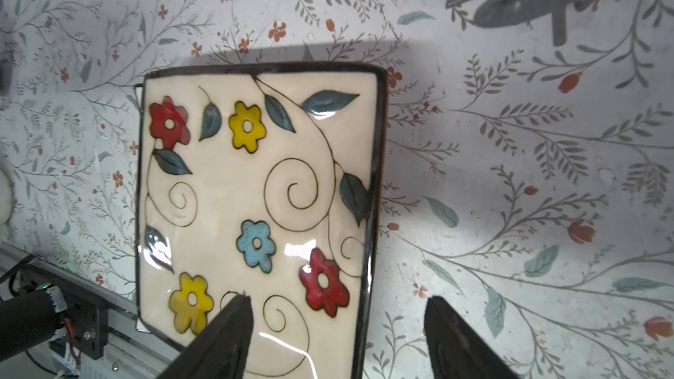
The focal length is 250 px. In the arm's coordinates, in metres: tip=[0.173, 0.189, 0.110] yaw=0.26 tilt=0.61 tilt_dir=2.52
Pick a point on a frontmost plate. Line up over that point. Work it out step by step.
Frontmost plate: at (261, 140)
Spot straight below the gripper: (370, 264)
Error right in the picture ≈ -0.081 m
Error up in the picture ≈ 0.069 m
Picture right, in the arm's axes = (cos(yaw), sin(yaw)) = (cos(0.26), sin(0.26)) = (0.966, 0.257)
Picture up, in the arm's axes = (-sin(yaw), cos(yaw)) = (-0.257, 0.966)
Move = error right * picture right + error up * picture up = -0.081 * (0.966, 0.257) + 0.069 * (-0.257, 0.966) = (-0.096, 0.046) m
Target = tip + move = (0.173, 0.189) + (-0.096, 0.046) = (0.077, 0.235) m
Distance to move = sqrt((-0.096)^2 + 0.046^2) = 0.106 m
Already lined up (within 0.02 m)? 0.106 >= 0.02, so no
